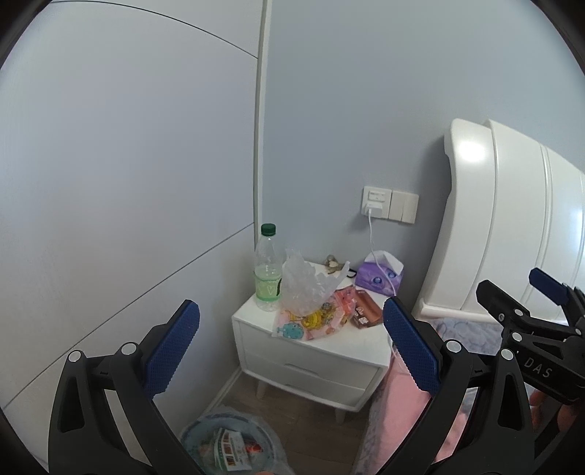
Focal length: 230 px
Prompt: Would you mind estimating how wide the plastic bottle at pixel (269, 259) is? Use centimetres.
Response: around 6.1 centimetres

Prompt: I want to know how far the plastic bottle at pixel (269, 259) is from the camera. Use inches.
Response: around 19.2 inches

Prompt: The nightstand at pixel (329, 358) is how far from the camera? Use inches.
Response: around 17.7 inches

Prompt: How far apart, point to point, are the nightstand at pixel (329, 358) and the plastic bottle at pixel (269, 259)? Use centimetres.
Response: around 26.1 centimetres

